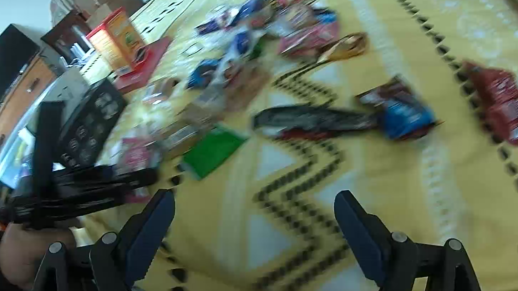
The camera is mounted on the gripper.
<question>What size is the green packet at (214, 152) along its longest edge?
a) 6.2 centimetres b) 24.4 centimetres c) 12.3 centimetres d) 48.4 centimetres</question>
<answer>a</answer>
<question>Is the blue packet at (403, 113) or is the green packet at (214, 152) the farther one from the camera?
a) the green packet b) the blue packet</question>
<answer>a</answer>
